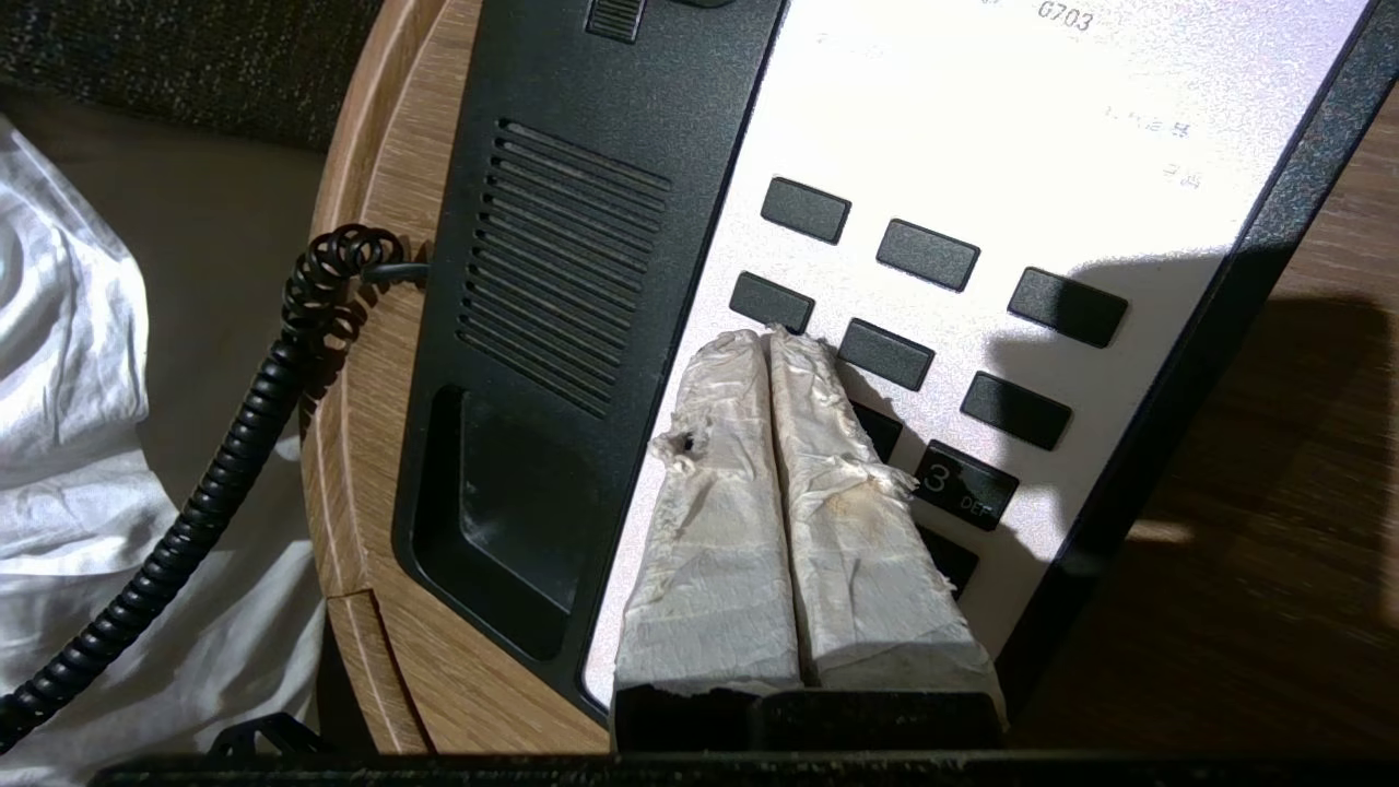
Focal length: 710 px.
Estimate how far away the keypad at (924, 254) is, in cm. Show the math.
Real span: about 1.5 cm
Opposite edges: (883, 239), (972, 271)
Span in pixels = sqrt((972 - 883)^2 + (271 - 239)^2) = 95 px
Distance from the camera = focal length * real span / span in pixels = 710 * 1.5 / 95 = 11.2 cm
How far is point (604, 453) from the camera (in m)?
0.145
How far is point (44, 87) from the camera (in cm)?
36.9
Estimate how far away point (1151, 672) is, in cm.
13.5
